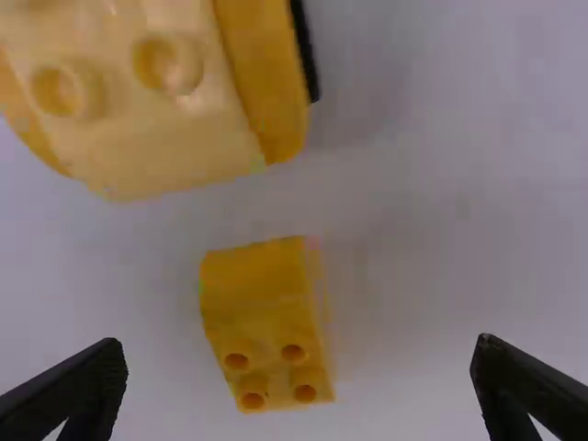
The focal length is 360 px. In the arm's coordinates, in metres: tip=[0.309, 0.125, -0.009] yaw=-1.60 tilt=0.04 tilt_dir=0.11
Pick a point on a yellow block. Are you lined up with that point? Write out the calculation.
Yellow block: at (262, 289)
Where the gripper would land: (297, 341)
Gap right in the image ≈ -0.009 m
Gap up in the image ≈ 0.015 m
Image right, in the arm's axes = (cos(yaw), sin(yaw)) = (cos(-1.60), sin(-1.60)) = (-0.029, -1.000)
Image up, in the arm's axes = (-sin(yaw), cos(yaw)) = (1.000, -0.029)
Move = gap right × image right + gap up × image up = -0.009 × (-0.029, -1.000) + 0.015 × (1.000, -0.029) = (0.015, 0.009) m
New position = tip + move = (0.309, 0.125) + (0.015, 0.009) = (0.324, 0.134) m
Length of the move = √(0.015² + 0.009²) = 0.017 m
Lined up (within 0.02 m)? 0.017 < 0.02, so yes
